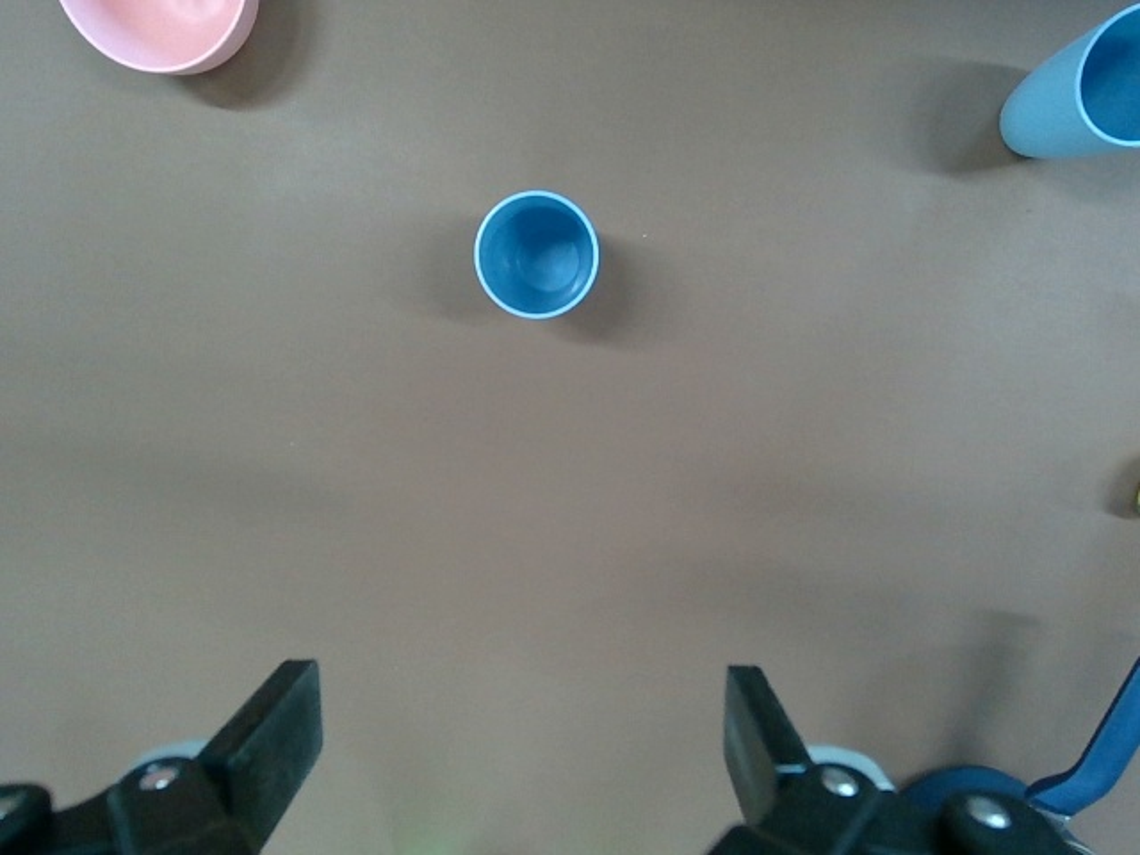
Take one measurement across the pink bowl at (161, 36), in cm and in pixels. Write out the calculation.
Actual size ≈ 10.5 cm
Opposite edges: (84, 37), (246, 37)
Size in the image = 246 − 84 = 162 px
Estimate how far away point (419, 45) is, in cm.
50.9
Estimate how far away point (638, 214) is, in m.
0.529
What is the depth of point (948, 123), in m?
0.505
